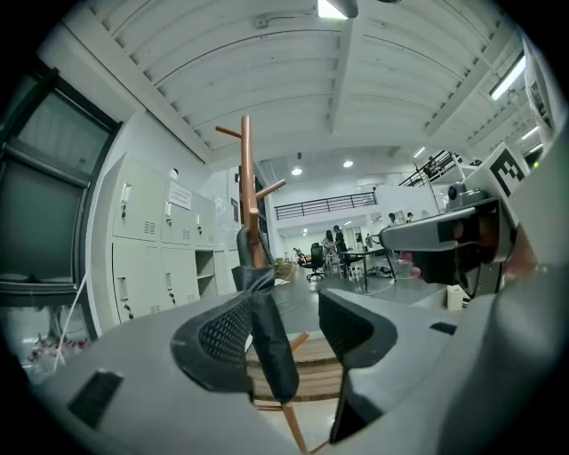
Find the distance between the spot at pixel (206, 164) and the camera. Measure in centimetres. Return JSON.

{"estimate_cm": 176.8}

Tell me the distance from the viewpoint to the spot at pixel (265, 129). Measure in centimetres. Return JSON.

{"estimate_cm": 159.4}

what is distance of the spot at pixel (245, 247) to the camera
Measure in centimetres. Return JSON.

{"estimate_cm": 25.4}

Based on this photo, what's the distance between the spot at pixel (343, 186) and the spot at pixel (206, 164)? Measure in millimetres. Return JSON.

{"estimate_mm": 6134}

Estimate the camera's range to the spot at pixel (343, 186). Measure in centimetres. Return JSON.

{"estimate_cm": 621.8}

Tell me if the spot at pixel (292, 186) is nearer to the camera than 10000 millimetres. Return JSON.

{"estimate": true}

